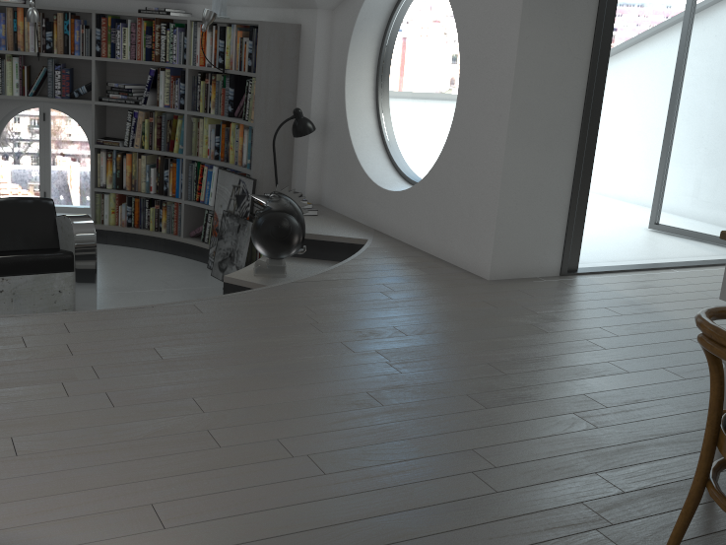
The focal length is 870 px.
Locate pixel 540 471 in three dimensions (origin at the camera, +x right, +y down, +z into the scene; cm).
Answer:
(55, 62, 274)

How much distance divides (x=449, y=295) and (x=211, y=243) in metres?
3.23

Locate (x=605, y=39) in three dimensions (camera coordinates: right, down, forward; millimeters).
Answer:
(1371, -1317, 4982)

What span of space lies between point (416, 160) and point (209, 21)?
54.4ft

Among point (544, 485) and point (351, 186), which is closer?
point (544, 485)

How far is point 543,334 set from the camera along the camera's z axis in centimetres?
410

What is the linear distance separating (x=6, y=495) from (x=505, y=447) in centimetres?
153

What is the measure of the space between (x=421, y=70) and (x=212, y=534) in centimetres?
3087

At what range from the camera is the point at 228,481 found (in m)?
2.51

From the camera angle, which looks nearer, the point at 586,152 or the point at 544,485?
the point at 544,485

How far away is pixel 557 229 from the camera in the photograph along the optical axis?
515 centimetres

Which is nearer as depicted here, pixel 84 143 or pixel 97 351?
pixel 97 351

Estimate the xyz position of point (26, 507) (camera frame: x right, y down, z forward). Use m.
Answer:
(-0.89, 0.62, 2.28)

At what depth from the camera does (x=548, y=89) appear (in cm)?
485

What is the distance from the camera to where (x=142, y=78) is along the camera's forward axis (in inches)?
308

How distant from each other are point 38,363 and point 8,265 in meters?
2.61

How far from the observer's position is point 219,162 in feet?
23.8

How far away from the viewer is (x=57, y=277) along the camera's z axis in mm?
5771

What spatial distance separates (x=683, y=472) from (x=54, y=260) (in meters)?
4.30

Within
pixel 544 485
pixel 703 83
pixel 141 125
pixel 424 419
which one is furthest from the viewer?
pixel 703 83

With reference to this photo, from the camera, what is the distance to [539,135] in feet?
16.1

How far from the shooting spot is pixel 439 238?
5.42 meters

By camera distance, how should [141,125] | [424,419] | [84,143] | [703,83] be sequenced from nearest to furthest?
[424,419]
[141,125]
[703,83]
[84,143]
